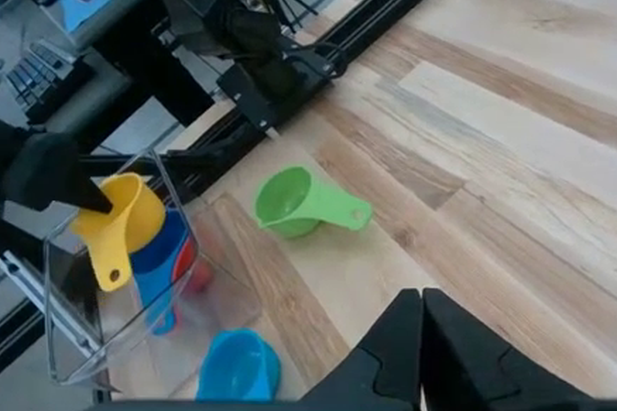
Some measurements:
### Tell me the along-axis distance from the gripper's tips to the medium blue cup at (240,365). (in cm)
approx. 23.2 centimetres

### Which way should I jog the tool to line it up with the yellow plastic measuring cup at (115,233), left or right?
left

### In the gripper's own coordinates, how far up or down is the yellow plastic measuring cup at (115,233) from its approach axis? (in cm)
down: 9.1 centimetres

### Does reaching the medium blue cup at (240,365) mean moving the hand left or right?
left

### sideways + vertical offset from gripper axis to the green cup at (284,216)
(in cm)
left: 10.8 centimetres, down: 9.6 centimetres

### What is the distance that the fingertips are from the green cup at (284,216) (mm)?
approx. 380 millimetres

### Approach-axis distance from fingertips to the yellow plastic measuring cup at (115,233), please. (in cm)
approx. 28.9 centimetres

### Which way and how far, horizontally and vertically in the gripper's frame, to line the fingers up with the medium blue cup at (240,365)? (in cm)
left: 13.0 centimetres, down: 19.1 centimetres

